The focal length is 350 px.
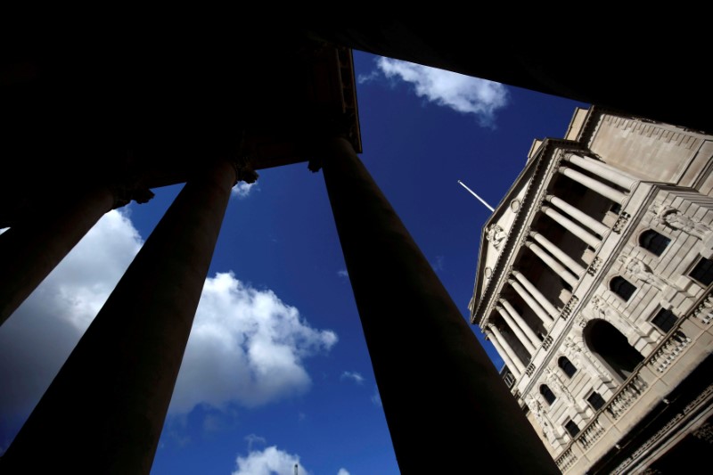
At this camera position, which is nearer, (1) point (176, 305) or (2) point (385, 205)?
(1) point (176, 305)

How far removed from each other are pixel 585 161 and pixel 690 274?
13.0m

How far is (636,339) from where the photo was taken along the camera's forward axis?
23.5 metres

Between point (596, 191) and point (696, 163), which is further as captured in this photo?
point (596, 191)

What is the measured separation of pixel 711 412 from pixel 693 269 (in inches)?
378

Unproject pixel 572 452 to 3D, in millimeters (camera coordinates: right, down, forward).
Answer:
(14329, 14240, 23297)

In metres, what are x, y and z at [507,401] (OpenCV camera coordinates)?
(1.46, 1.59, 3.40)

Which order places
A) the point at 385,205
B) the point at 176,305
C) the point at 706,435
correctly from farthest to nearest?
the point at 706,435
the point at 385,205
the point at 176,305

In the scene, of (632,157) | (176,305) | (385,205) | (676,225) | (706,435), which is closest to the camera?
(176,305)

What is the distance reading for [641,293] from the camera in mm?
23812

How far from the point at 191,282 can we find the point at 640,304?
93.7ft

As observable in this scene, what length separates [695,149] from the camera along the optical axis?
22.6m

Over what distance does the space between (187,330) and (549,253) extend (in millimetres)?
36187

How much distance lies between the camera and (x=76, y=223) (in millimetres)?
9711

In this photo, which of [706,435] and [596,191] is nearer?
[706,435]

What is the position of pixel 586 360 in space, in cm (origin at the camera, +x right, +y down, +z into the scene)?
(1759, 939, 2683)

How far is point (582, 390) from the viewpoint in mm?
26719

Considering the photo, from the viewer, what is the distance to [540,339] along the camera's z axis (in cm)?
3516

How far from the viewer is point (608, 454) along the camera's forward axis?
19.6 m

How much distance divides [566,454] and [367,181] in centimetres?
2643

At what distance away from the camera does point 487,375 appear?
3561 mm

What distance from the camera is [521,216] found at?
37.8 meters

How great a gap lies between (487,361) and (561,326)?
3214 cm
